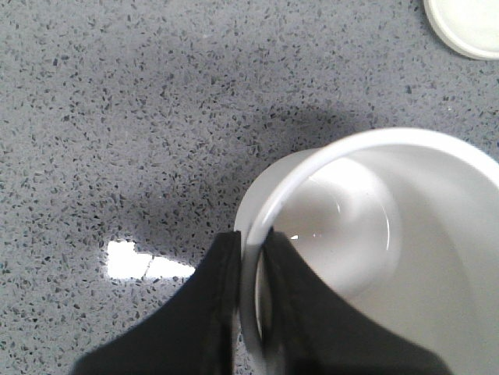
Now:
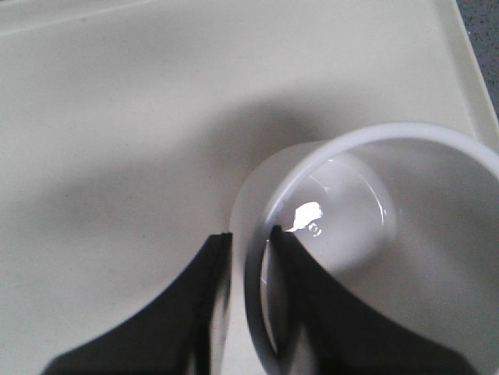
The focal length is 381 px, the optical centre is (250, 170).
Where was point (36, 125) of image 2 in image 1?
out of view
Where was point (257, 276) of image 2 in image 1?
on the gripper
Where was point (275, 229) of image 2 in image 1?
on the gripper
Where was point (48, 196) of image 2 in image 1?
out of view
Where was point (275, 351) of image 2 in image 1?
on the gripper
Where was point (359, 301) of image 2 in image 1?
on the gripper
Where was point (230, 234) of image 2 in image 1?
on the gripper
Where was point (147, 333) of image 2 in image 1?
on the gripper
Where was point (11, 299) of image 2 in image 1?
out of view
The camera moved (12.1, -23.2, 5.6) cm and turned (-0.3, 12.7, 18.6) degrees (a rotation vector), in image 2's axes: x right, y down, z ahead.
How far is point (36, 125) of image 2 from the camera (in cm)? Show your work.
Match in image 1: out of view, so can't triangulate
Depth ≈ 17.1 cm
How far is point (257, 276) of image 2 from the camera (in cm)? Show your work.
Match in image 1: it moves with the camera, so can't triangulate
Depth ≈ 10.9 cm
